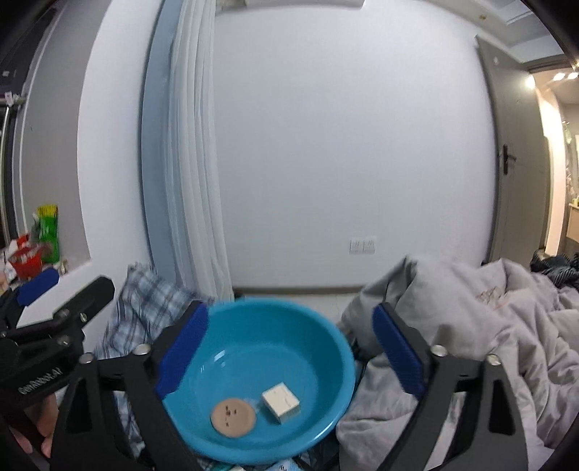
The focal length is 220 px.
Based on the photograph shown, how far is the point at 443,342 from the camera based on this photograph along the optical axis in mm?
218

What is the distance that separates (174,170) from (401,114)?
128.1 cm

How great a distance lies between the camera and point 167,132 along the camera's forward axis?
0.659 m

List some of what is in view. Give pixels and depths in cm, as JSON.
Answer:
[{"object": "grey quilt", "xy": [470, 326], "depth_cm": 20.6}]

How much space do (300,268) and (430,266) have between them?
1.153m

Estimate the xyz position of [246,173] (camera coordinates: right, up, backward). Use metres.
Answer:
(-0.246, 0.406, -1.268)

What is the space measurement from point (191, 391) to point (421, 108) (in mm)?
1693

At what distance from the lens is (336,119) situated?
1130mm

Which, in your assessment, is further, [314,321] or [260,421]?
[314,321]

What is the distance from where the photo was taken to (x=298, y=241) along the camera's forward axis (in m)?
1.379

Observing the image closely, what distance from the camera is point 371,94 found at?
105.4cm

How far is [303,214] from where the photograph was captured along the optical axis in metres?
1.324

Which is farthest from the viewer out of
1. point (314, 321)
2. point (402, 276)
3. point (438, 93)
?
point (438, 93)

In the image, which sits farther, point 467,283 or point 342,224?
point 342,224

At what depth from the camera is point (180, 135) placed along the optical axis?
674 millimetres

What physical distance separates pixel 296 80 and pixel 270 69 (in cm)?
18.3

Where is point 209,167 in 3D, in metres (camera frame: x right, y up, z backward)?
(-0.351, 0.331, -0.914)

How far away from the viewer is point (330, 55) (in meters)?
0.990
